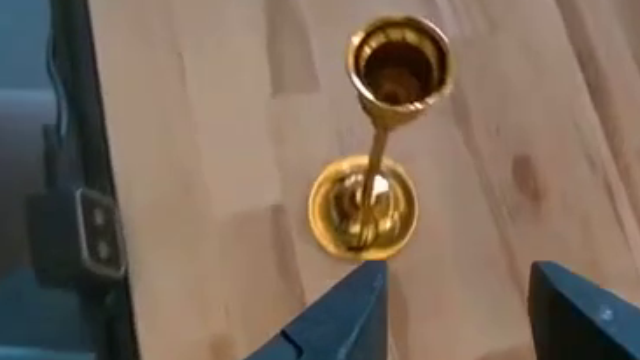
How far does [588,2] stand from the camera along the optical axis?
397 mm

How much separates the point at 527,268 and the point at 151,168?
242mm

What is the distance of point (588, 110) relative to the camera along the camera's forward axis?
0.37 meters

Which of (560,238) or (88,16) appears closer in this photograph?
(560,238)

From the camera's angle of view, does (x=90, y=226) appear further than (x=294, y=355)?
Yes

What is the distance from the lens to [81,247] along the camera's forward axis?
300 millimetres

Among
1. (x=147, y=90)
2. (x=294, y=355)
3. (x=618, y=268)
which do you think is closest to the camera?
(x=294, y=355)

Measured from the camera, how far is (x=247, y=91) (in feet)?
1.25

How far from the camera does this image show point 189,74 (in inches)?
15.15

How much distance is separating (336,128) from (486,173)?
103mm

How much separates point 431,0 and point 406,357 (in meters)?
0.24

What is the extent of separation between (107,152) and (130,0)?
4.19 inches

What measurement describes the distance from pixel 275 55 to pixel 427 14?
0.362 ft

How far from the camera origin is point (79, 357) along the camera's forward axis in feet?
1.10

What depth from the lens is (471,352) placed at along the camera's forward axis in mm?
331

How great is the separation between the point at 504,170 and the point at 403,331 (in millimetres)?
124

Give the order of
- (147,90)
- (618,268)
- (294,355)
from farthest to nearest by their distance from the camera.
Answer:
(147,90), (618,268), (294,355)

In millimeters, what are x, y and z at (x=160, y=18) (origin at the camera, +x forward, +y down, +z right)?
(396, -107, -103)

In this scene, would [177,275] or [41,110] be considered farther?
[41,110]

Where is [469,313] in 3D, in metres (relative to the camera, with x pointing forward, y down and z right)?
(0.337, 0.082, 0.092)

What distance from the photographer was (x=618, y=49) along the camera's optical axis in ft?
1.26

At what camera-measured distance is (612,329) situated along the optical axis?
0.225 ft

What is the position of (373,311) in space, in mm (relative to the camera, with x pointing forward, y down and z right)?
(82, 19, 8)
